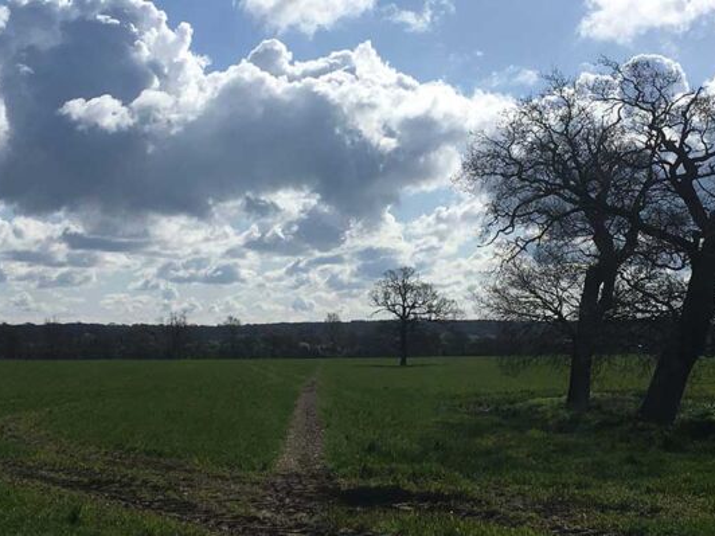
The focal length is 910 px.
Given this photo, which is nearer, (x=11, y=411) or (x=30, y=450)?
(x=30, y=450)

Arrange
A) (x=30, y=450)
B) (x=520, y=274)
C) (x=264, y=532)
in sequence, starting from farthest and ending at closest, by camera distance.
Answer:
(x=520, y=274)
(x=30, y=450)
(x=264, y=532)

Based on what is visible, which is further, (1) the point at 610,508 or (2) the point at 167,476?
(2) the point at 167,476

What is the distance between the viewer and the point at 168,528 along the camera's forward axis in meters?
12.4

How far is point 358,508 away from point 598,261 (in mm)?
15885

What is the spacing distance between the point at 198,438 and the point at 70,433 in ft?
16.4

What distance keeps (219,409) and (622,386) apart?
63.5 feet

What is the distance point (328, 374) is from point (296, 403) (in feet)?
126

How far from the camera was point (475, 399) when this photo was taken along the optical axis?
129ft

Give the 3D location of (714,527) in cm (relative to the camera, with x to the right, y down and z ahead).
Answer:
(441, 322, 1082)

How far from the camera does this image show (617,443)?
19.9 metres

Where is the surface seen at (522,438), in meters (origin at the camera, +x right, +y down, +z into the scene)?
(4.10, 4.25, 22.31)

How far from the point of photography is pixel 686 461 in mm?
17001

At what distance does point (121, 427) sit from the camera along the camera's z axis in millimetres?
28667

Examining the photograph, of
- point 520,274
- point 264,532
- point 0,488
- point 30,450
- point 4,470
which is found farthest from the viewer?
point 520,274

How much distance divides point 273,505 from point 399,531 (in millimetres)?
3195

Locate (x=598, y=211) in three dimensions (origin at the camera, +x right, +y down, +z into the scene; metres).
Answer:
(6.73, -1.58, 24.79)

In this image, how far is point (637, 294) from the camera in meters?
23.2

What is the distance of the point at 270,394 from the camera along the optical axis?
48861mm

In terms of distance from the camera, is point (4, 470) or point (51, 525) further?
point (4, 470)

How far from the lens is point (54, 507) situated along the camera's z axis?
47.0 ft

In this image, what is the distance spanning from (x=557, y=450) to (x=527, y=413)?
10204mm

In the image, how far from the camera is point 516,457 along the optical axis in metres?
18.7
